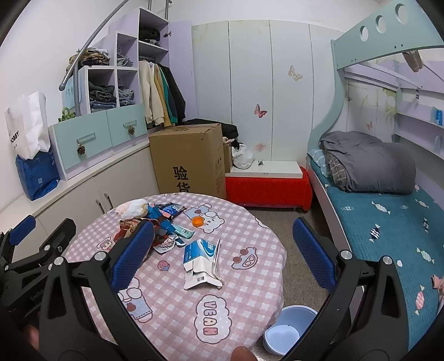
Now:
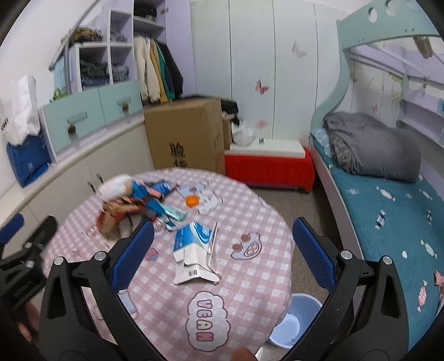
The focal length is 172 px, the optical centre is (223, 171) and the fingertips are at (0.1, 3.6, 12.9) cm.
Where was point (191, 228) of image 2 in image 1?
[198, 243]
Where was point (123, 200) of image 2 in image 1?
[140, 219]
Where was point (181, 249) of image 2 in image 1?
[189, 261]
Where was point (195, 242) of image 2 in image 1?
[202, 255]
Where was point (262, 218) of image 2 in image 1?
[258, 235]
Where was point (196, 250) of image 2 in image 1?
[203, 261]
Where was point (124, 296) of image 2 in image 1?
[139, 300]
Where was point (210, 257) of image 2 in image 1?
[214, 266]
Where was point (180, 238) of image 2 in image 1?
[189, 252]
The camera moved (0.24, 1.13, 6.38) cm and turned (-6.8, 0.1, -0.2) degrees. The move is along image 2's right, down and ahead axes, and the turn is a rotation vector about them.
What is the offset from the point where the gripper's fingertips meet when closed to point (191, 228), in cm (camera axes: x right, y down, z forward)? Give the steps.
In image 1: (198, 243)
Lens distortion: small
Without the rotation = (198, 243) rotated by (6.8, -0.1, 0.2) degrees = (199, 220)
Parallax in x = 199 - 191 = 8 px, too small to triangulate
Estimated depth ≈ 28.9 cm
Right of the camera ≈ -5.6 cm
Down from the camera ≈ 10.0 cm
From the fingertips = (right, down, depth) - fingertips = (-5.6, 10.0, 28.9) - (0.1, 3.6, 12.9) = (-5.7, 6.4, 16.0) cm
Would closing now pinch that exact spot? no
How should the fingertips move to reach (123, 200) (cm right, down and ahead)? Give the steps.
In image 1: (140, 219)
Lens distortion: too large to triangulate
Estimated depth ≈ 25.1 cm
Right of the camera ≈ -16.9 cm
Down from the camera ≈ 4.9 cm
From the fingertips = (right, down, depth) - fingertips = (-16.9, 4.9, 25.1) - (0.1, 3.6, 12.9) = (-17.0, 1.3, 12.2) cm
Would closing now pinch that exact spot? no
